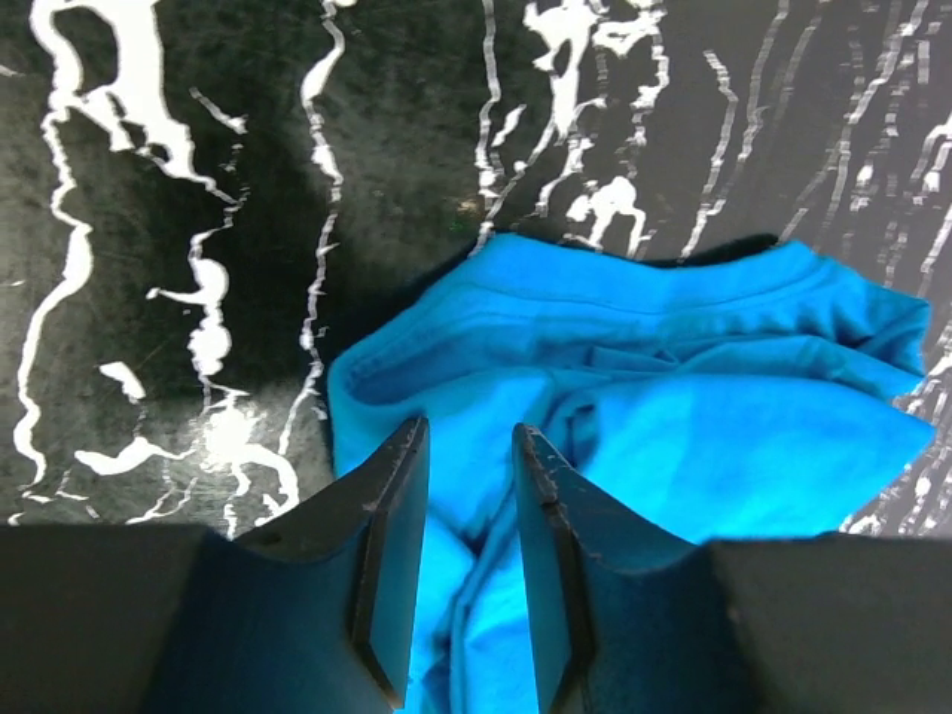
Approach-axis distance from fingertips to the rumpled turquoise cloth near column 670, row 387, please. (Unit: cm) Number only.
3.3
The rumpled turquoise cloth near column 670, row 387, relative to the gripper: left side or right side?
right
